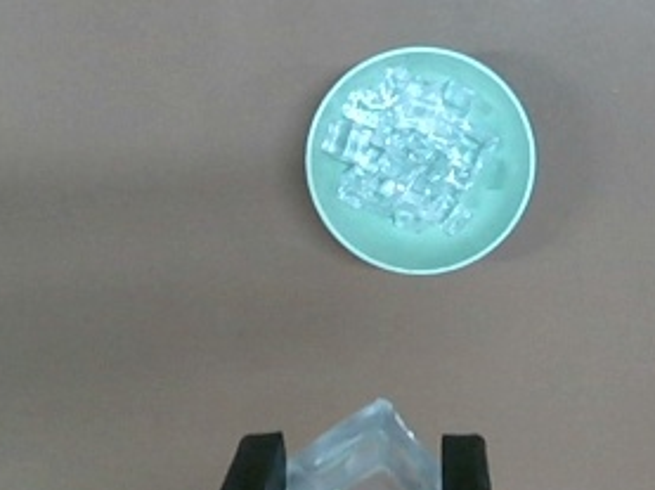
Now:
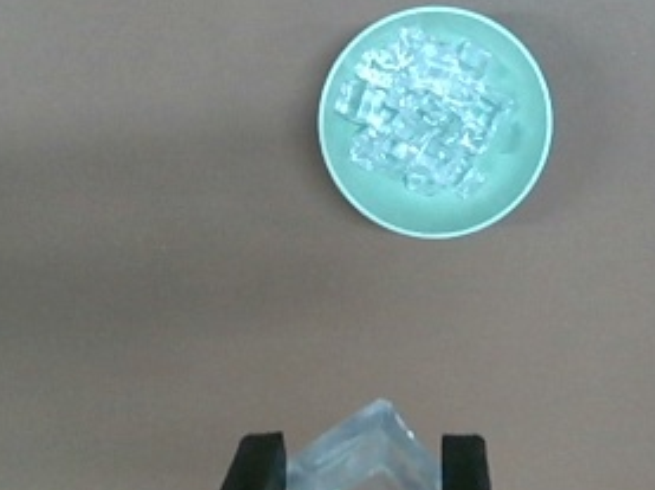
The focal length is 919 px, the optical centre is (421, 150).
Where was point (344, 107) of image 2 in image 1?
[331, 147]
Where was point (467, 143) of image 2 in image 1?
[452, 180]
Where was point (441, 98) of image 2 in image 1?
[426, 136]
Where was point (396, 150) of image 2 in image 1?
[383, 188]
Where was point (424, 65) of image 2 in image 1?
[409, 104]
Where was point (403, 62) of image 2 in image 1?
[388, 102]
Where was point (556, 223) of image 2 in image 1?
[543, 258]
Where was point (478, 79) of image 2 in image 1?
[463, 117]
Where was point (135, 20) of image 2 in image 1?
[127, 64]
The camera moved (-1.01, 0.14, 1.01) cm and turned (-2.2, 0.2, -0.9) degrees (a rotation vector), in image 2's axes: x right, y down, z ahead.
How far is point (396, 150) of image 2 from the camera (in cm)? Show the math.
In image 1: (383, 188)
Lens distortion: small
Without the rotation = (383, 188) rotated by (2.2, -0.2, 0.9) degrees = (380, 152)
Parallax in x = 380 - 396 = -16 px
Pixels from centre = 380 - 421 = -41 px
Depth = (focal length * move right - pixels from centre * move ahead) / parallax = (919 * (-1.01) - (-41) * 1.01) / (-16) = (-928.19 - (-41.41)) / (-16) = -886.78 / (-16) = 55.4 cm
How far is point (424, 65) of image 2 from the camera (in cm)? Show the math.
In image 1: (409, 104)
Lens distortion: small
Without the rotation = (409, 104) rotated by (2.2, -0.2, 0.9) degrees = (407, 68)
Parallax in x = 407 - 424 = -17 px
Pixels from centre = 407 - 421 = -14 px
Depth = (focal length * move right - pixels from centre * move ahead) / parallax = (919 * (-1.01) - (-14) * 1.01) / (-17) = (-928.19 - (-14.14)) / (-17) = -914.05 / (-17) = 53.8 cm
